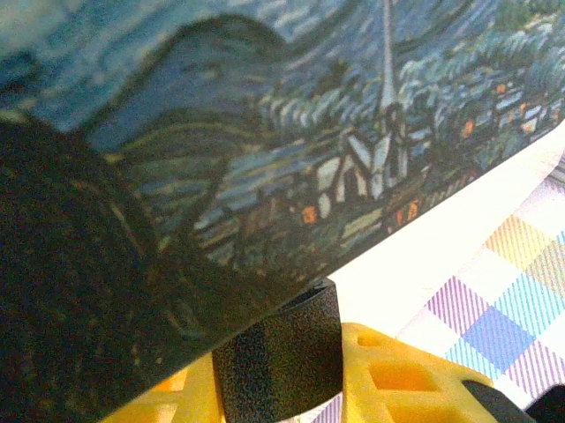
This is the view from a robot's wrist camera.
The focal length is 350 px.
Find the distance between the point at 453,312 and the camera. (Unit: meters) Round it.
0.69
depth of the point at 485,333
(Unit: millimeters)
648
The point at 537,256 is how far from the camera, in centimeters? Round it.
66
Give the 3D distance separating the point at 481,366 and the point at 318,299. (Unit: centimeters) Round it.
72
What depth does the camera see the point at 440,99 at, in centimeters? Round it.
6
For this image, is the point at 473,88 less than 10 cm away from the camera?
yep
